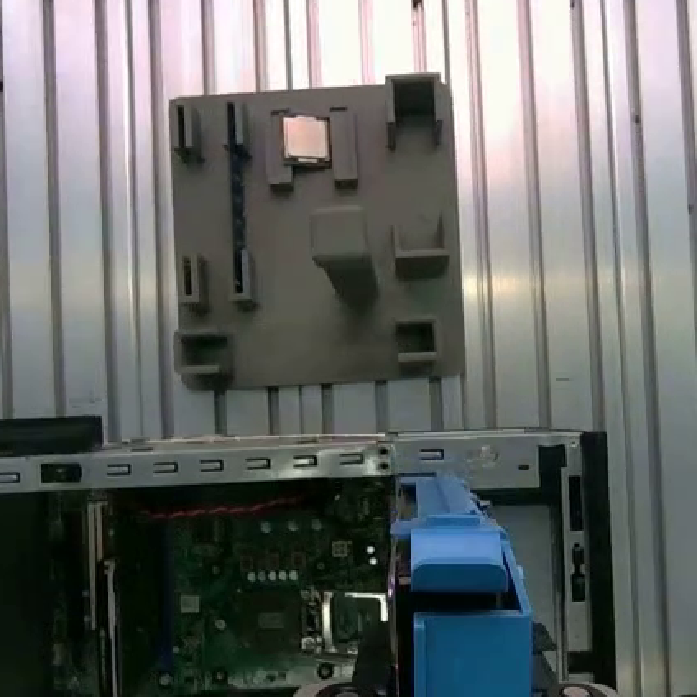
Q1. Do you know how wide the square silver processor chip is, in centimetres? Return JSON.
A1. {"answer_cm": 3.2}

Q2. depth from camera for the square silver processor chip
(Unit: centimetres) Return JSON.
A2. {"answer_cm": 46.9}

